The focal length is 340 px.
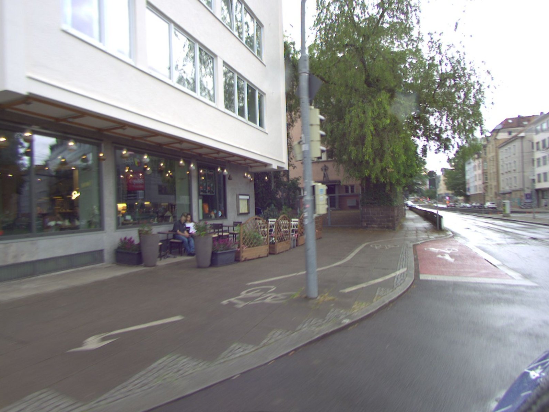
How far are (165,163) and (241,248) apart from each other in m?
4.88

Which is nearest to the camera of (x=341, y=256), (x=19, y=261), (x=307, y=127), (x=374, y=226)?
(x=307, y=127)

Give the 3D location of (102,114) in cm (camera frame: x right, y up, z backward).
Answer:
(-364, 185, -704)

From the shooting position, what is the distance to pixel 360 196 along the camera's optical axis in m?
21.7

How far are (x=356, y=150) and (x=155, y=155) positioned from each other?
1098 cm

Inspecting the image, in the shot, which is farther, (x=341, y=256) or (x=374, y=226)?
(x=374, y=226)

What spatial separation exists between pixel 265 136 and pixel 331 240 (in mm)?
5400

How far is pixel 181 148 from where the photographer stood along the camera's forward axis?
11.1 metres

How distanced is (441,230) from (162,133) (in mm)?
15608

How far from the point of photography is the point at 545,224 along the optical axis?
21633 mm

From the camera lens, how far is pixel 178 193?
12191 mm

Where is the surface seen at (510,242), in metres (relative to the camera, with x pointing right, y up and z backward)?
(8.77, -1.32, -13.03)

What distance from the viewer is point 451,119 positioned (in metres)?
18.2

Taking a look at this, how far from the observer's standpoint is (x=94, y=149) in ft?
27.6

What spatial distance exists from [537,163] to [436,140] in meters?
62.5

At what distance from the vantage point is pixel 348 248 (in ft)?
38.2

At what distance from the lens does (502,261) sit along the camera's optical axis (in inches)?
356

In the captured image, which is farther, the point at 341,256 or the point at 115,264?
the point at 341,256

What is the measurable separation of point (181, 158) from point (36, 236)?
415 cm

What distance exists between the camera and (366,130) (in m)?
16.8

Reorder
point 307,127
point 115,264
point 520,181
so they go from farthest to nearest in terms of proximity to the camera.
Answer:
point 520,181 > point 115,264 > point 307,127

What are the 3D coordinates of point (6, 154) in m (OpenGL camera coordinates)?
(-7.91, 1.46, -9.76)

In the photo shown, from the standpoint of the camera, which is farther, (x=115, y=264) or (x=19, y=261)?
(x=115, y=264)
